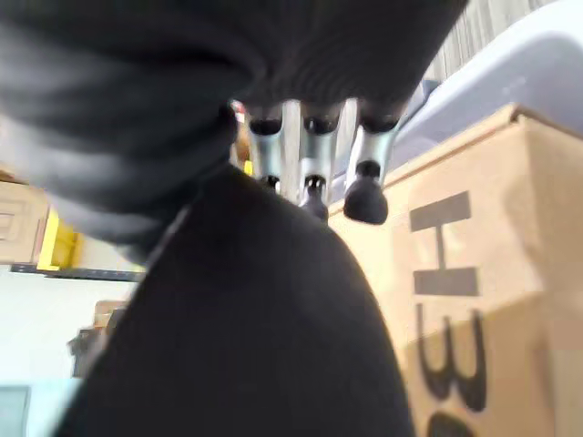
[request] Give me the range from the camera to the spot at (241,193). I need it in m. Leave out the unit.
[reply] 0.072
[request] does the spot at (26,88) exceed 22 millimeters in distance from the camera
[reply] Yes
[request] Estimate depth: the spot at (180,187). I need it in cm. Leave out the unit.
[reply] 6.4
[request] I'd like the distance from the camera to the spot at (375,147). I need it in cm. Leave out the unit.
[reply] 12.3
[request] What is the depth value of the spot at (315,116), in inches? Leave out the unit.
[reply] 4.5
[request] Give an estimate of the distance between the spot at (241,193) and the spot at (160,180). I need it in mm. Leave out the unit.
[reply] 19
